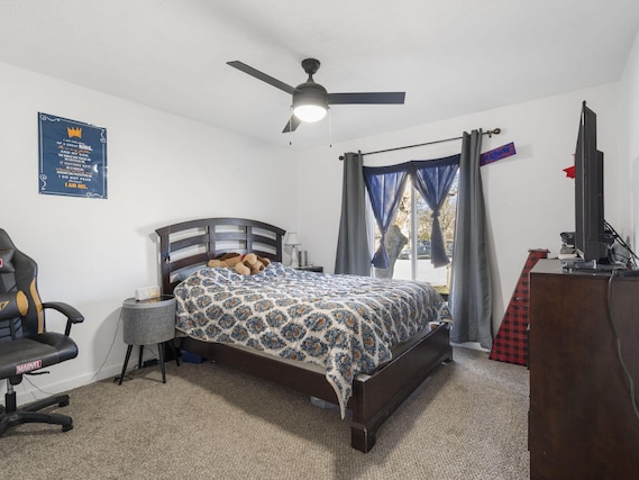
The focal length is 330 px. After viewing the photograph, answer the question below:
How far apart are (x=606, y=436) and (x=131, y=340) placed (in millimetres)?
3185

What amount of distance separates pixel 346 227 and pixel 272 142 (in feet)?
5.28

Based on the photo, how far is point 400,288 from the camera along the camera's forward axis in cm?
287

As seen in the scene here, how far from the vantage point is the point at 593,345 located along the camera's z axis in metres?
1.42

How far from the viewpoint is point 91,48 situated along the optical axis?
2366 mm

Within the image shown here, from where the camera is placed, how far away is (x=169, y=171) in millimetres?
3548

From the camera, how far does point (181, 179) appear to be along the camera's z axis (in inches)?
144

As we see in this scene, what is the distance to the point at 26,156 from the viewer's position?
2.63 meters

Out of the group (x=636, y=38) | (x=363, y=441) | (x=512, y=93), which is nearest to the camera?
(x=363, y=441)

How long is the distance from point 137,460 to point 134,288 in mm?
1778

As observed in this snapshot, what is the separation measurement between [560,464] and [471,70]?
272 centimetres

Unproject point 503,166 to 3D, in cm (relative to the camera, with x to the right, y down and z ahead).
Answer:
(197, -78, 352)

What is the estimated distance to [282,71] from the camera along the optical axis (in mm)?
2691

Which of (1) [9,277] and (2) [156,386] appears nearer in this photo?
(1) [9,277]

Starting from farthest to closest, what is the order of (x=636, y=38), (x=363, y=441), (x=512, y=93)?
(x=512, y=93), (x=636, y=38), (x=363, y=441)

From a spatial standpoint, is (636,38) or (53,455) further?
(636,38)

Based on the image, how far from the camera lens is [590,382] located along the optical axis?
1.42 metres

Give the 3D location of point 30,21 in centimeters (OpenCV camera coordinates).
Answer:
(-180, -136, 207)

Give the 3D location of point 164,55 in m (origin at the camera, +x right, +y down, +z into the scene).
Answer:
(-1.15, -1.37, 2.46)

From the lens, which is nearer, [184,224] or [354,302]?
[354,302]

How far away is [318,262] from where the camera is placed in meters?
4.99

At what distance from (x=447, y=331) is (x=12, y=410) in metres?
3.33

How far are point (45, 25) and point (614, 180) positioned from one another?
180 inches
